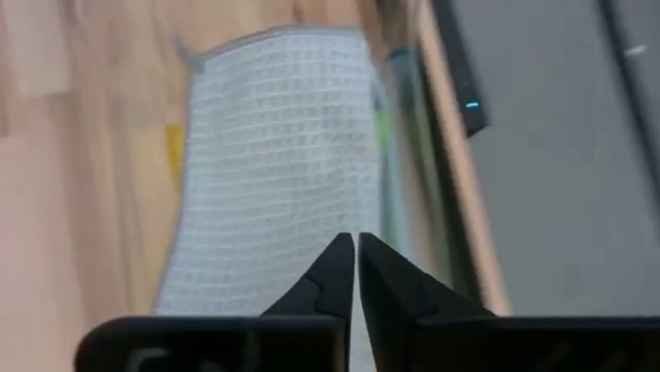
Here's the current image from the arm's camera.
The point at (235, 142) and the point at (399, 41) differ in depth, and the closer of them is the point at (235, 142).
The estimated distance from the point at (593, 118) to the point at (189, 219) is 44.5 inches.
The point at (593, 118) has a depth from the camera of 36.7 inches.
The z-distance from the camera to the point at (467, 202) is 10.4 inches.
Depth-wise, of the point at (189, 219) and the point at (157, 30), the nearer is the point at (189, 219).
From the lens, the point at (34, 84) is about 10.6 inches away.
